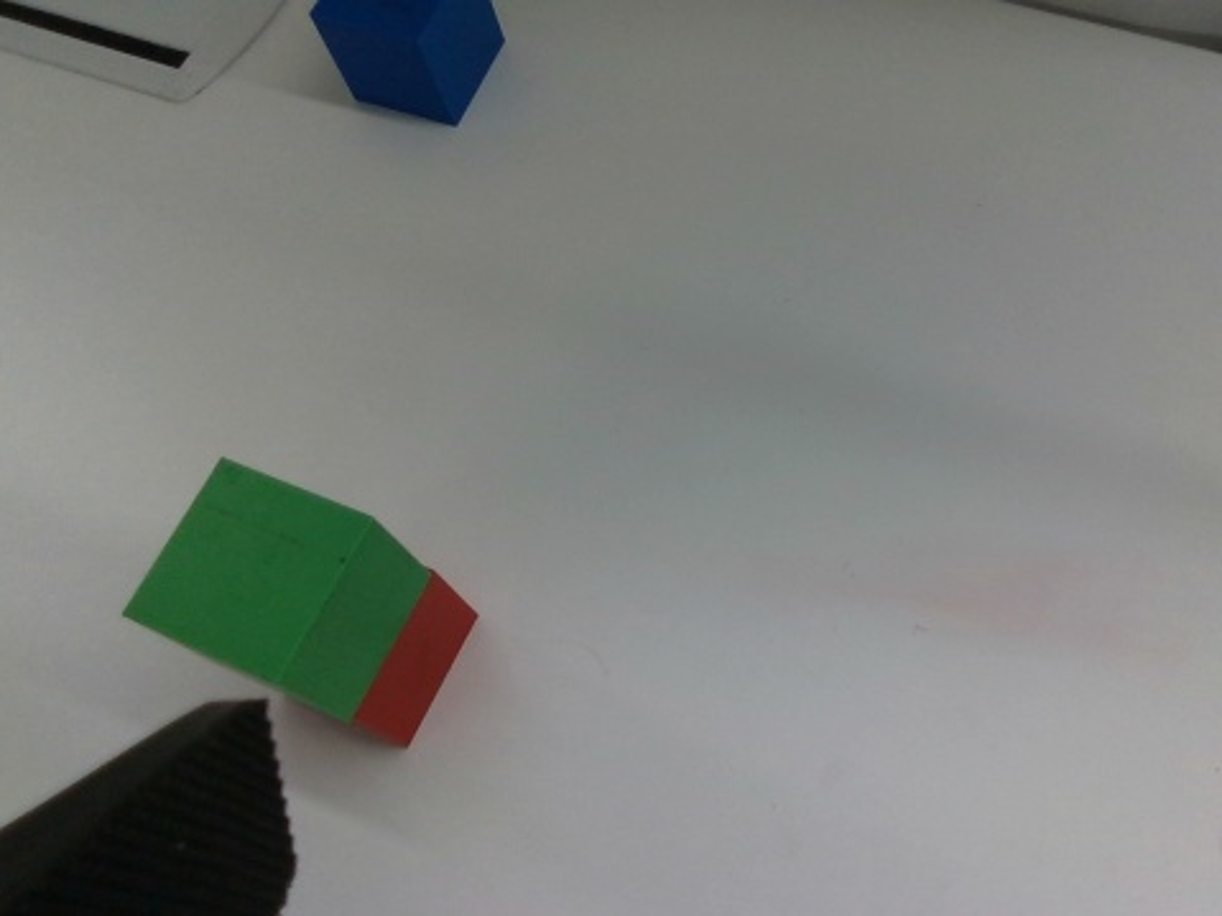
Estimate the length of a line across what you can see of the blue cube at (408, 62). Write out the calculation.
True size ≈ 6.5 cm
Edges: (335, 62), (491, 62)
Size in the image = 491 - 335 = 156 px
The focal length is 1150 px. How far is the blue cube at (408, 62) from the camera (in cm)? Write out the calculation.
Depth = focal length · true size / size in the image = 1150 · 6.5 / 156 = 47.9 cm
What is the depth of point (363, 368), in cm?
45.4
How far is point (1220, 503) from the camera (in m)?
0.401
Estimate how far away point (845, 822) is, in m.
0.368
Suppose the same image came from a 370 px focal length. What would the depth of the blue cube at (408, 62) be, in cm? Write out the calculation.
Depth = focal length · true size / size in the image = 370 · 6.5 / 156 = 15.4 cm
